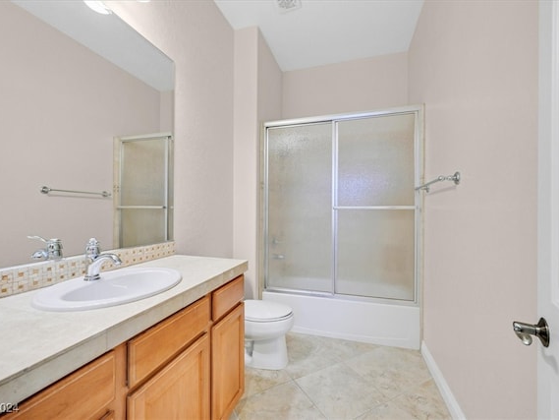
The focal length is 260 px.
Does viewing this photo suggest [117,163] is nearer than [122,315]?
No

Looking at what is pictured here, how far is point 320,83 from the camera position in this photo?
299 centimetres

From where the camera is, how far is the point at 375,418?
1385 millimetres

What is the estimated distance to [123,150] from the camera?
131cm

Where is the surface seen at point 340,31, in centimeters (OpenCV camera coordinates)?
(57, -168, 242)

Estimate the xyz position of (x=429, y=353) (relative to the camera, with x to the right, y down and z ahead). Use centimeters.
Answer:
(107, 102, 182)

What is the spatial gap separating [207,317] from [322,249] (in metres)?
1.58

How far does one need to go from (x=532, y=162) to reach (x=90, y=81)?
1.73 m

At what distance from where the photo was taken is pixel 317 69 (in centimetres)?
299

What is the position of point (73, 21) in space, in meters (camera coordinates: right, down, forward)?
(-0.88, -0.81, 1.09)

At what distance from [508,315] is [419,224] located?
1261 millimetres

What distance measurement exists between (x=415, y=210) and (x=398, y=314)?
86cm

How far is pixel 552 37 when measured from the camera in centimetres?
53

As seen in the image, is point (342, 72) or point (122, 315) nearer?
point (122, 315)

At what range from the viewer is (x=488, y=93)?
3.41 ft

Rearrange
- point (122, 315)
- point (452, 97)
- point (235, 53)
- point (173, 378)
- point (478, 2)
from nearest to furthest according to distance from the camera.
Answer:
point (122, 315) → point (173, 378) → point (478, 2) → point (452, 97) → point (235, 53)

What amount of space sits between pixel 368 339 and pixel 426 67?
7.30 ft

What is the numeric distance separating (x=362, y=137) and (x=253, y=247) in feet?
4.62

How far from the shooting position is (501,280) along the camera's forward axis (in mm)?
946

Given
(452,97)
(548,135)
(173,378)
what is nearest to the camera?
(548,135)

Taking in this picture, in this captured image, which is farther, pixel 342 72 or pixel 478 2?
pixel 342 72

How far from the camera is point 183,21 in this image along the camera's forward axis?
1.74 m

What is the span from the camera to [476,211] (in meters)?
1.13
